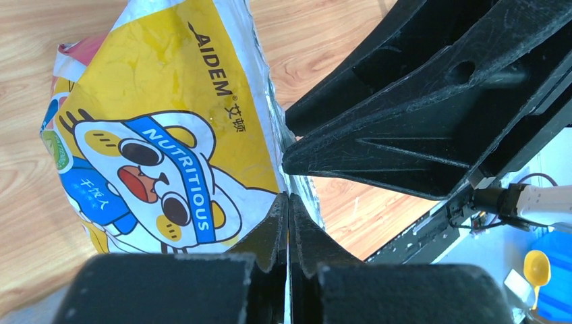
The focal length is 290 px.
Question: Camera distance of the point at (x=541, y=47)?
Answer: 88 millimeters

Question: Is the yellow cartoon panel at (x=168, y=101) nearer than 94 millimeters to the camera or not? (Y/N)
Answer: N

Question: How far off is the point at (x=41, y=31) from whoever took this picture?
Answer: 289 millimeters

Question: What distance is the point at (x=263, y=131) from the camera at?
Answer: 142 millimeters

Question: Is the point at (x=461, y=223) further away from the camera than the point at (x=392, y=138)? (Y/N)
Answer: Y

Question: Could you estimate how far the point at (x=423, y=207) is from the camera?
Answer: 610 millimeters

